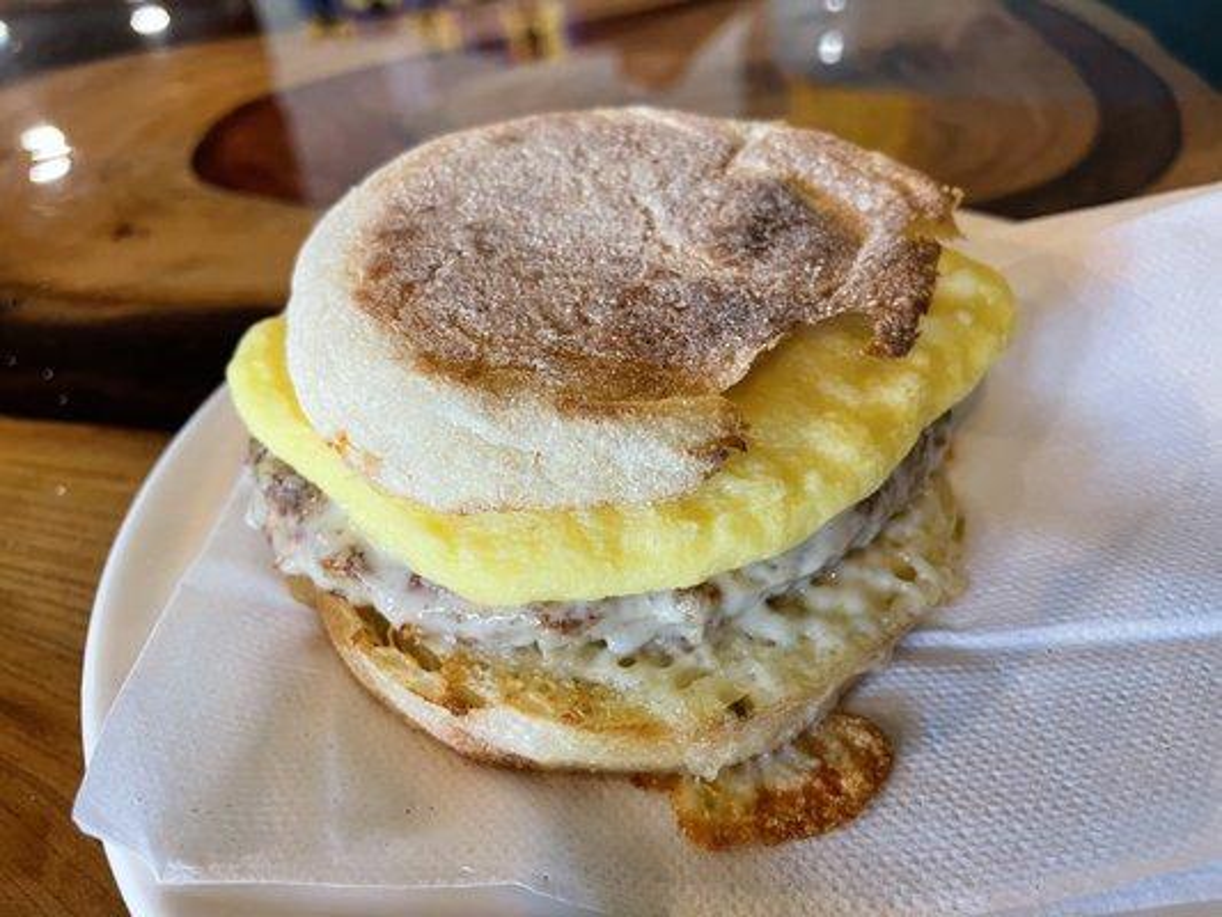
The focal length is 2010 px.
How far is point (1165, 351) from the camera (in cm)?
31.4
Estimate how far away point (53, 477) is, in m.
0.34
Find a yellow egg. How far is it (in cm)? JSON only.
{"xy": [705, 528], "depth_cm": 25.2}
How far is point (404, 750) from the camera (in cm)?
27.7
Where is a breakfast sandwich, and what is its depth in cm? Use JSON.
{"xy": [629, 445], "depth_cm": 24.9}
